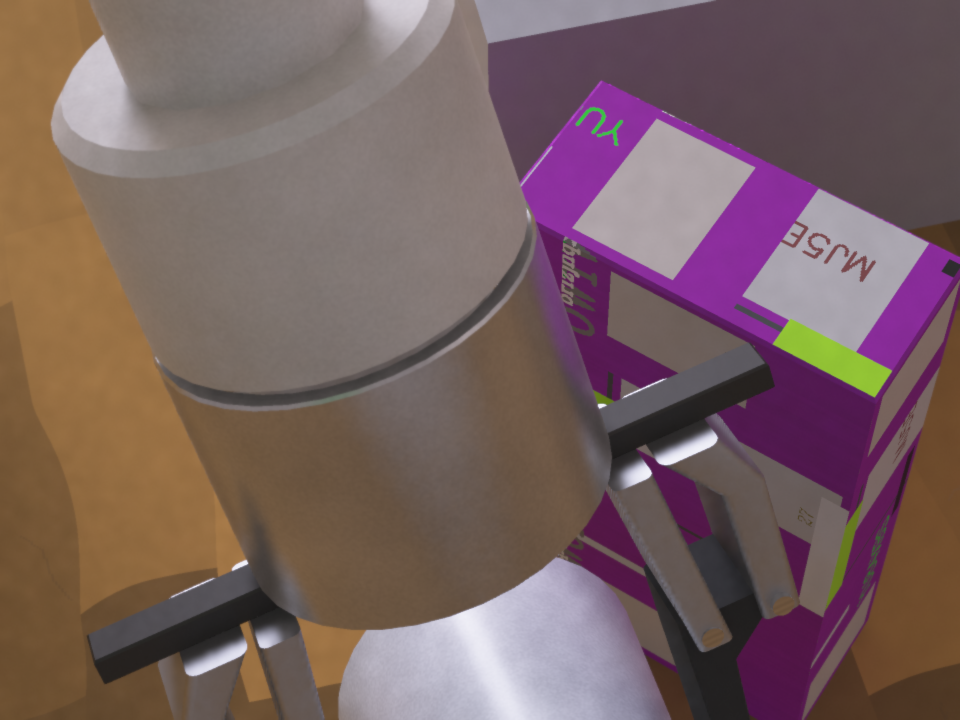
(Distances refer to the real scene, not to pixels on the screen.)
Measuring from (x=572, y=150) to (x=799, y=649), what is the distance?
143 mm

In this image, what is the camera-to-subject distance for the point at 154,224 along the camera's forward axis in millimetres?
364

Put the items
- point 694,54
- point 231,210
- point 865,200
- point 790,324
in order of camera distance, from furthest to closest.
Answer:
point 865,200
point 694,54
point 790,324
point 231,210

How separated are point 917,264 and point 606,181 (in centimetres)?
6.7

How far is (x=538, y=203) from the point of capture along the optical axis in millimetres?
493

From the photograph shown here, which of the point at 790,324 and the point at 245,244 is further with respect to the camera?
the point at 790,324

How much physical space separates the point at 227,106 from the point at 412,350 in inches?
1.94

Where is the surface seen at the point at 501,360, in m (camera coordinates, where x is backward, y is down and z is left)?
(-0.388, 0.000, -0.004)

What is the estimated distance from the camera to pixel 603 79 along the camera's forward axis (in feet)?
1.969

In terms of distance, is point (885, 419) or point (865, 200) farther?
point (865, 200)

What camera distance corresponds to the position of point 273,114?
356 millimetres

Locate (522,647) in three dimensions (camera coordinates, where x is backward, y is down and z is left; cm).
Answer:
(-49.0, 6.0, -0.9)

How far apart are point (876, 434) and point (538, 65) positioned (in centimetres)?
15.2

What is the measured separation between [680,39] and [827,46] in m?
0.043

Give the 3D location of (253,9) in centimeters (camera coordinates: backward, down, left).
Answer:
(-35.5, -5.3, 3.4)

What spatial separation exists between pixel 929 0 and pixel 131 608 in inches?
10.34

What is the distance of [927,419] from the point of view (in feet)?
2.160

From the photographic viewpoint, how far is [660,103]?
614mm

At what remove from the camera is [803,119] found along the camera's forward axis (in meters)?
0.635

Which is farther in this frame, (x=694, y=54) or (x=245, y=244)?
(x=694, y=54)

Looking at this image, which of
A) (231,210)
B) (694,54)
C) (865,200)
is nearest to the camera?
(231,210)

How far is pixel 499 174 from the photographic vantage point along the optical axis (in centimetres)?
38.5

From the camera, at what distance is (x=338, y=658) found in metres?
0.621
